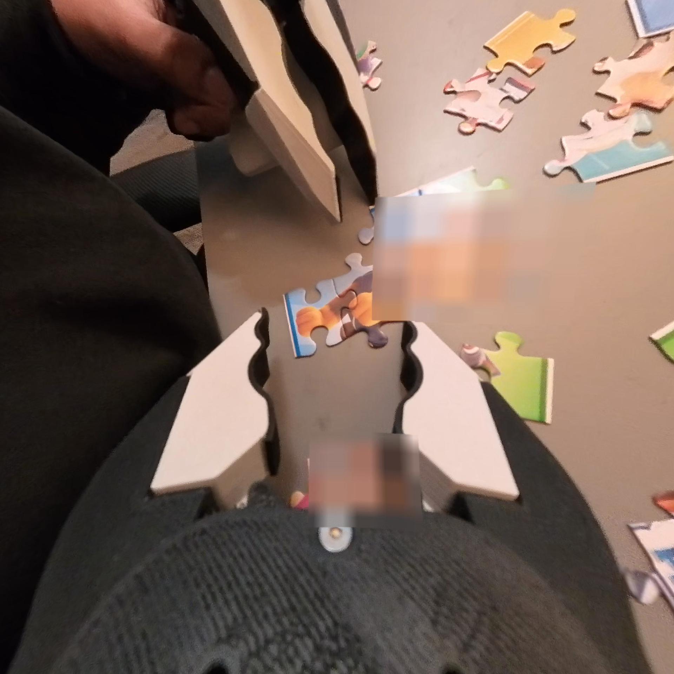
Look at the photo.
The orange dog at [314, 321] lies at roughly 0.171 meters from the camera.
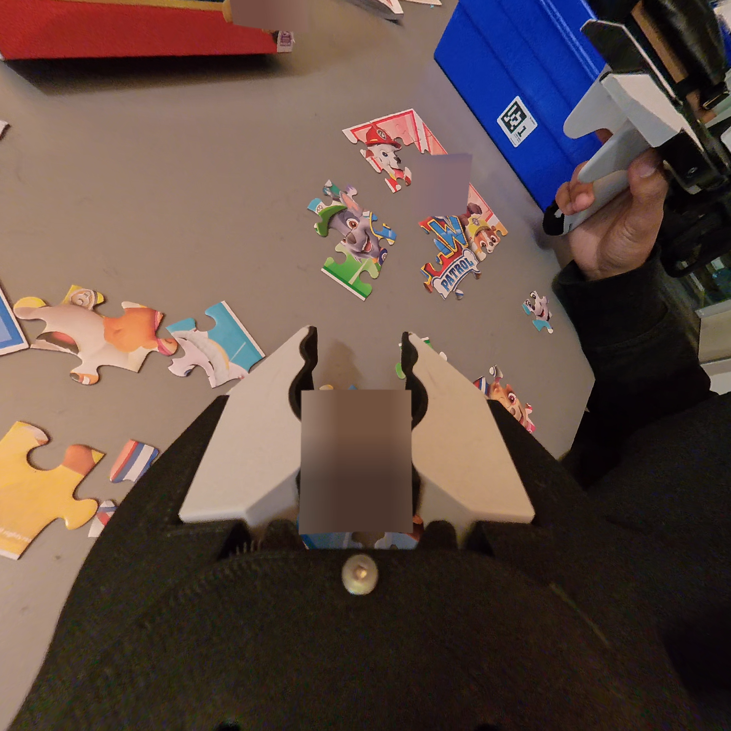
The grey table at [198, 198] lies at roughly 0.183 meters from the camera.
